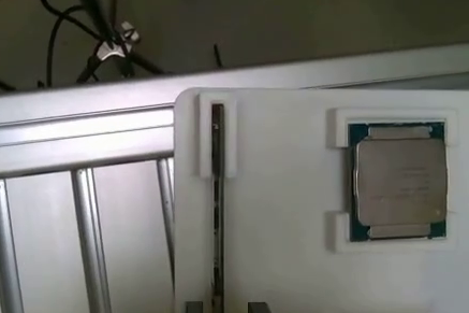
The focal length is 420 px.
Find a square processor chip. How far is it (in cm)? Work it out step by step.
Pixel: (397, 159)
Opposite edges: (397, 124), (399, 238)
Apparent size = sqrt((399 - 397)^2 + (238 - 124)^2) = 114 px
Physical size: about 5.1 cm
Depth = focal length * physical size / apparent size = 420 * 5.1 / 114 = 18.8 cm
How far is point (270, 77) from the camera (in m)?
0.20
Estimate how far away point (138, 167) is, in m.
0.20
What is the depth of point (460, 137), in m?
0.20
